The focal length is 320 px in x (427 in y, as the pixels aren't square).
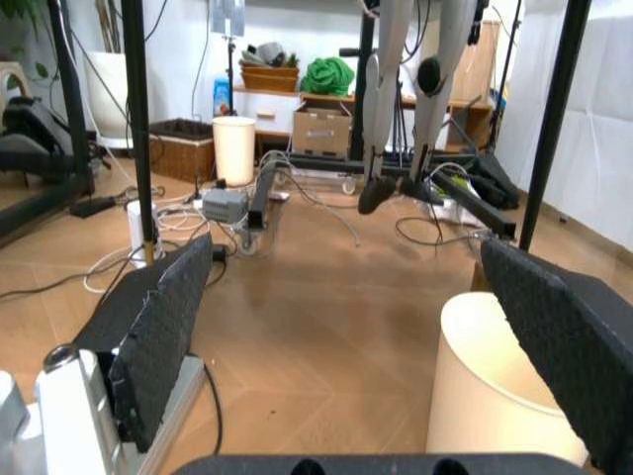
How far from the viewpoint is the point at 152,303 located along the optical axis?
0.255 ft

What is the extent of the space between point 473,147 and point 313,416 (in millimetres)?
1759

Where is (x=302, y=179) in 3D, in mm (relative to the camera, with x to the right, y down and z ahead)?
(-79, -281, 2043)

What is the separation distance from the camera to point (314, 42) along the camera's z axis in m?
2.42

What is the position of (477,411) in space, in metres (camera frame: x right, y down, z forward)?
(0.220, 0.175, 0.431)

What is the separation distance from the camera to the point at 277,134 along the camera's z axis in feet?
7.47

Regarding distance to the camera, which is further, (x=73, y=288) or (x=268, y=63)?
(x=268, y=63)

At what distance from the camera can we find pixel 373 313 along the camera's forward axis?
1000mm

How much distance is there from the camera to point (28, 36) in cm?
213.2

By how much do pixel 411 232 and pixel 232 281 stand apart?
88.2 cm

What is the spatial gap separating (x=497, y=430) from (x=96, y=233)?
4.701ft

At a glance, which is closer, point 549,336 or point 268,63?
point 549,336

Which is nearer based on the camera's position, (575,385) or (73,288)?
(575,385)

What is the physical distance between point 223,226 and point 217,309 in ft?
1.72

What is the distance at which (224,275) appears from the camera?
3.624ft

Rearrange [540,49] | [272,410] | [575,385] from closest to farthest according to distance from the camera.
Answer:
[575,385] → [272,410] → [540,49]

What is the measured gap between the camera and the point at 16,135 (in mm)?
1516

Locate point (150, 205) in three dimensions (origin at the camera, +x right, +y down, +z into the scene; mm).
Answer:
(-507, -77, 986)

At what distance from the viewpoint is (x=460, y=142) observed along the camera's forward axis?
96.83 inches

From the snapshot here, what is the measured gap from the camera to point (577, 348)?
85 mm

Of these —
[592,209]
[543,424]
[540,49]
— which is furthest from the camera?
[540,49]

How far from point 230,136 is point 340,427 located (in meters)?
1.40

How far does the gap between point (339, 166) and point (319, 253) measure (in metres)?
0.67
